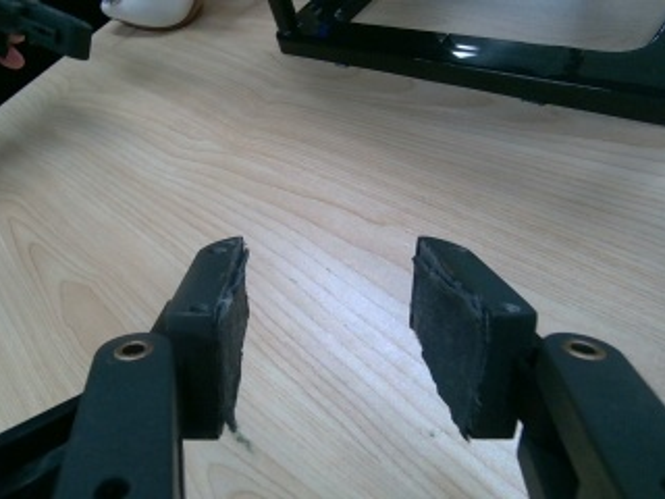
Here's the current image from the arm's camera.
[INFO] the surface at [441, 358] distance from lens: 9.1cm
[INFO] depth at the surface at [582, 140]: 21.6cm
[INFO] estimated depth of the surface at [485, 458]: 15.1cm
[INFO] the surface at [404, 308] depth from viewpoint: 19.1cm
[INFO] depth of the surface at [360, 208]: 22.9cm
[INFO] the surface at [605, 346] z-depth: 7.3cm
